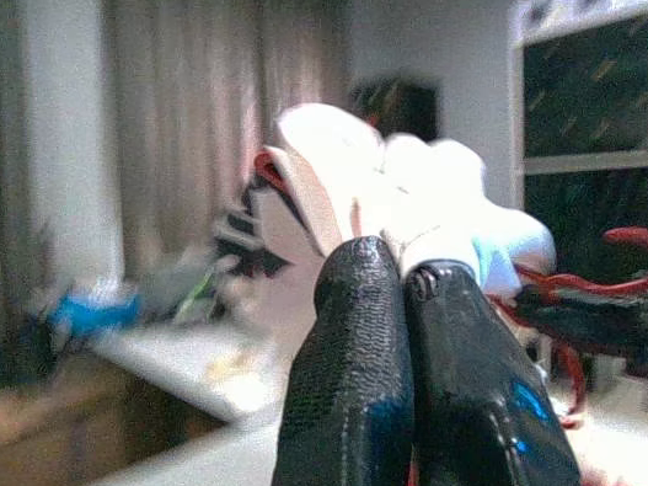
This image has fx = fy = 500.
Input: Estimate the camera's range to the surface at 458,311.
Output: 6.8 centimetres
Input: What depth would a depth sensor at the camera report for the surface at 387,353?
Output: 6.1 centimetres
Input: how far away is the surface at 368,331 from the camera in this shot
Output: 6.3 centimetres
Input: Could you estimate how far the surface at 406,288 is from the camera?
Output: 7.6 centimetres
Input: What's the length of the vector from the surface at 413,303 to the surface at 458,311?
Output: 0.7 centimetres
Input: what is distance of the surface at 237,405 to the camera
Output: 88.9 centimetres
